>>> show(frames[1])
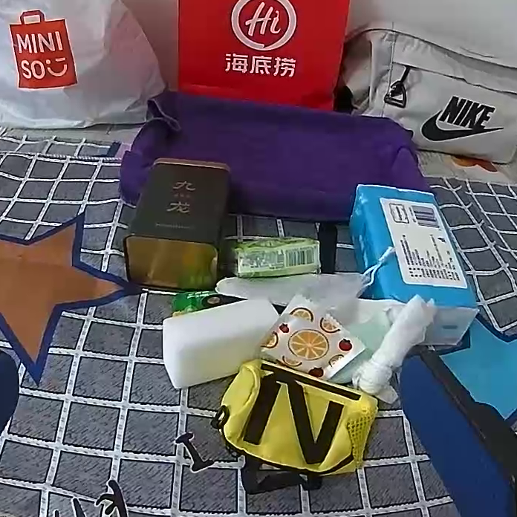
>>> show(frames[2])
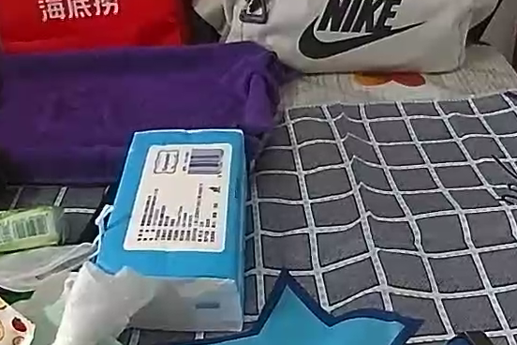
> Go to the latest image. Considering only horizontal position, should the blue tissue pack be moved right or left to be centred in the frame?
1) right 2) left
1
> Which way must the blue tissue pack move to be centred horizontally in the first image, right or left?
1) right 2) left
2
